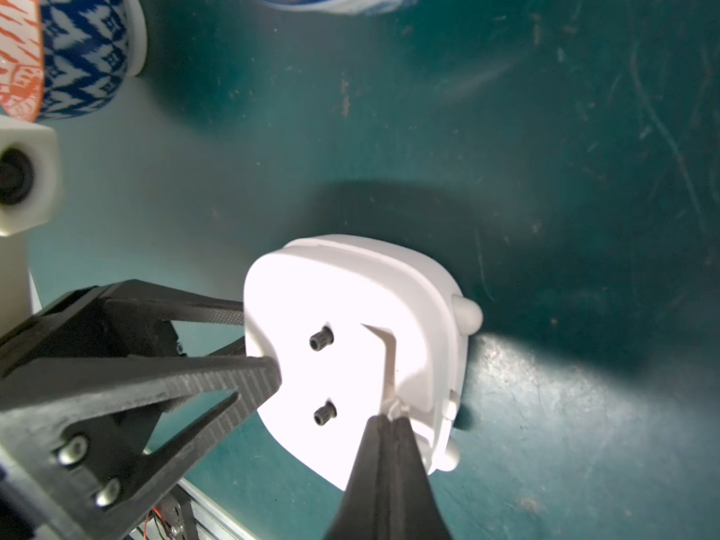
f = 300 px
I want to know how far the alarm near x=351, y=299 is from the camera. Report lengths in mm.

99

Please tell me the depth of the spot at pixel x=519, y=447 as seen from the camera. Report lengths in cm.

12.2

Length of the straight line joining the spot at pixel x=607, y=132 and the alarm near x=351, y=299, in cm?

9.2

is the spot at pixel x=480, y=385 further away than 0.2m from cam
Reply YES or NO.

NO

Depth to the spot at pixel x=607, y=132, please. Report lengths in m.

0.087

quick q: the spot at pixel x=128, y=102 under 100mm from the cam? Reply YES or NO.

NO

